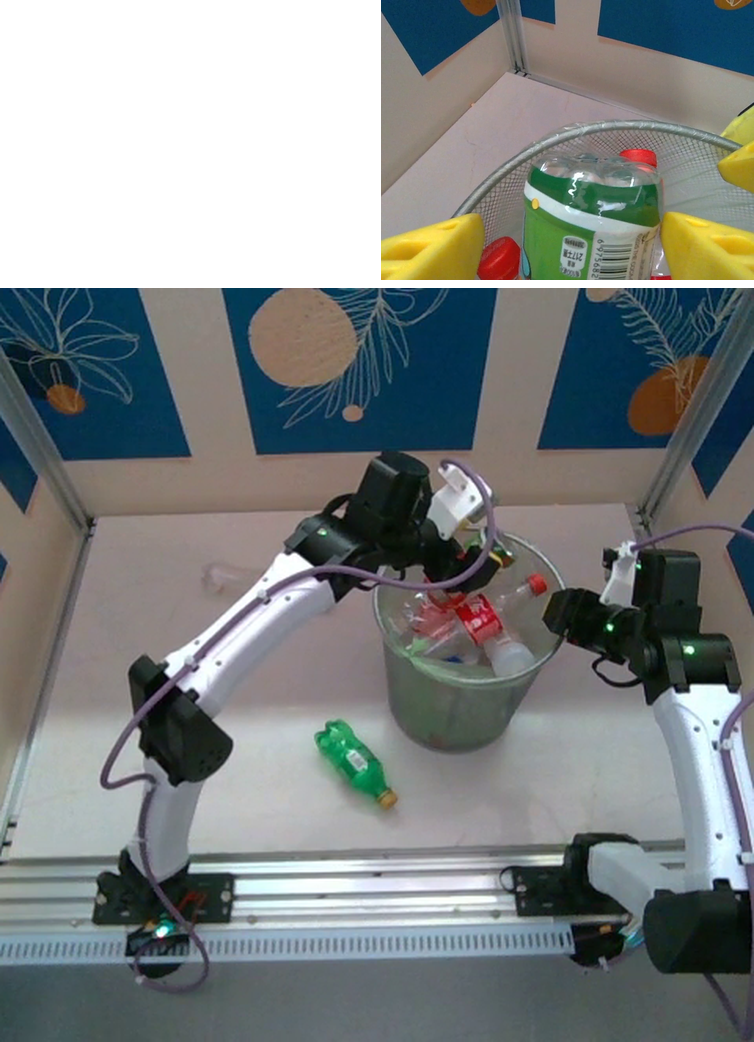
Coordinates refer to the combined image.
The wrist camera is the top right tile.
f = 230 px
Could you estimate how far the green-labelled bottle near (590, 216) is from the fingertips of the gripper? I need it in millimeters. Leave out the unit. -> 16
